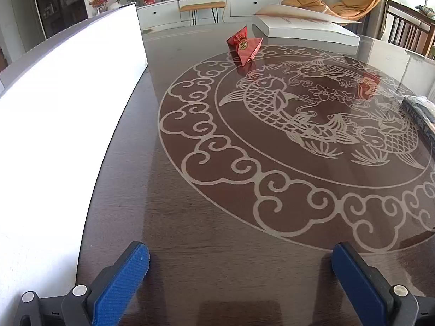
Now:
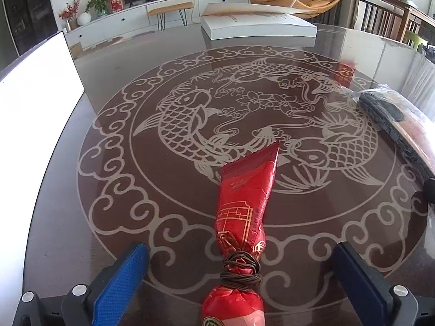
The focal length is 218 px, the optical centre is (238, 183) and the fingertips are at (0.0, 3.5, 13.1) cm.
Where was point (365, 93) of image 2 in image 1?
[407, 97]
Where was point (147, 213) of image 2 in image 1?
[249, 168]
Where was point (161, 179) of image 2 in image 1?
[256, 142]
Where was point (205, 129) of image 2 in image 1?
[288, 109]
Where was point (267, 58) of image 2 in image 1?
[323, 60]
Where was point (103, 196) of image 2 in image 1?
[197, 152]
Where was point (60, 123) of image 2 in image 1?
[129, 87]
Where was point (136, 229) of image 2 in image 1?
[240, 181]
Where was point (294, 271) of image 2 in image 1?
[375, 221]
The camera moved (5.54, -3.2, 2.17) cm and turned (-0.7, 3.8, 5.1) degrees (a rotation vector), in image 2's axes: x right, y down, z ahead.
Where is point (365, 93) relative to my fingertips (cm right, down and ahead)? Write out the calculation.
In image 1: (407, 97)
Lens distortion: too large to triangulate
Estimated depth: about 19.5 cm
Right of the camera: about 13.9 cm
Down from the camera: about -9.9 cm
From the fingertips = (right, down, depth) - fingertips = (13.9, -9.9, 19.5) - (0.0, 3.5, 13.1) = (13.9, -13.4, 6.4) cm
Would the fingertips close on that exact spot? no
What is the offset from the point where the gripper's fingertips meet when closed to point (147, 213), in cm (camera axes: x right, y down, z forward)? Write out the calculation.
In image 1: (249, 168)
Lens distortion: too large to triangulate
Estimated depth: about 13.1 cm
Right of the camera: about -5.9 cm
Down from the camera: about 1.9 cm
From the fingertips = (right, down, depth) - fingertips = (-5.9, 1.9, 13.1) - (0.0, 3.5, 13.1) = (-5.9, -1.6, 0.0) cm
Would the fingertips close on that exact spot? no
